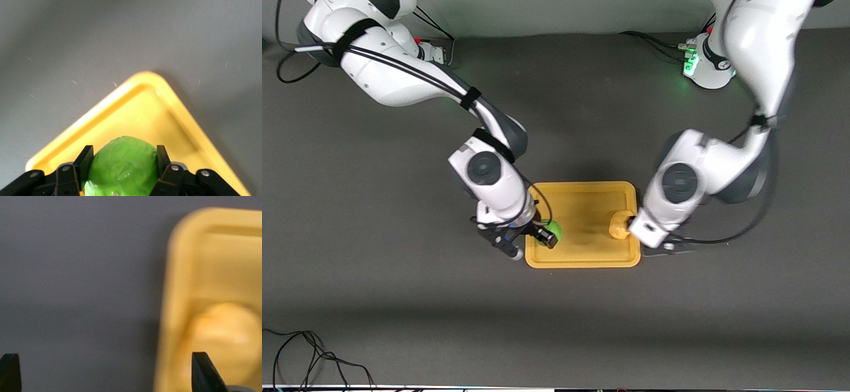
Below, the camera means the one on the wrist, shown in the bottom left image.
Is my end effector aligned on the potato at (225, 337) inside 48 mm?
No.
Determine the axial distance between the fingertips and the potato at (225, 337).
Estimated 3.5 in.
